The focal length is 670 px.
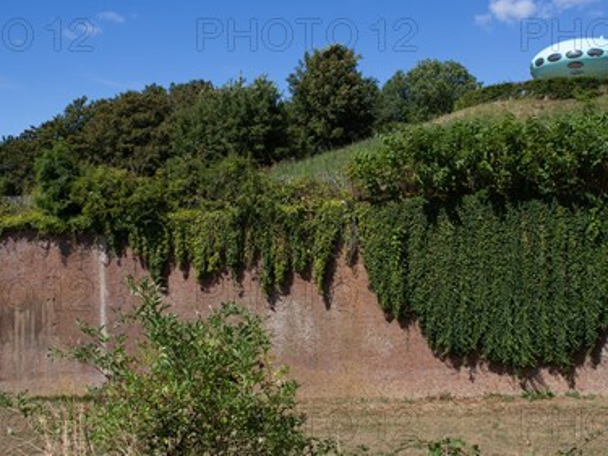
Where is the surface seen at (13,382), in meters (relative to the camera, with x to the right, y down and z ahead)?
(-5.01, 2.66, 12.17)

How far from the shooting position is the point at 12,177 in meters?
41.5

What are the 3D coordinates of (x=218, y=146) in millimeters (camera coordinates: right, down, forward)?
(-4124, -3933, 32842)

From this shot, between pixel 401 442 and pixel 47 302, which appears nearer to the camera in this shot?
pixel 401 442

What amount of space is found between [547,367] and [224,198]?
6017 millimetres

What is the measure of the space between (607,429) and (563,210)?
11.8ft

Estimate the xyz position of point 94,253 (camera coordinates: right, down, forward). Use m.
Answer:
(-3.65, 0.45, 12.13)

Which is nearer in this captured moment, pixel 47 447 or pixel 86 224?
pixel 47 447

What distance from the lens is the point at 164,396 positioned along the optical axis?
13.9 ft

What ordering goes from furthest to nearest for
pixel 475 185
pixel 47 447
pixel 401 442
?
pixel 475 185 > pixel 401 442 > pixel 47 447

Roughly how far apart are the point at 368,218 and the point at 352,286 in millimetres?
1162

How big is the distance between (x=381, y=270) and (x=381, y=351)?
4.36ft

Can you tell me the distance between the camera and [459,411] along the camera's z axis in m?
9.77

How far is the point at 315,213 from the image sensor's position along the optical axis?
442 inches

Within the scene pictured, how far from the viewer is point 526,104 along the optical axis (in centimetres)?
2692

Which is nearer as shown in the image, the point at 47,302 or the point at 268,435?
the point at 268,435

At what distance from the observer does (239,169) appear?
38.9ft

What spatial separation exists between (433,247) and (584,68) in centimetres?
2323

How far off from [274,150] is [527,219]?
2442 cm

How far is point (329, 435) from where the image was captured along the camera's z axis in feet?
27.3

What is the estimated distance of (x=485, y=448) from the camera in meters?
7.45

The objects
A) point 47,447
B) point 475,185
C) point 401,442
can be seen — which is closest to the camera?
point 47,447

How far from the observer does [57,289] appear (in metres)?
12.2
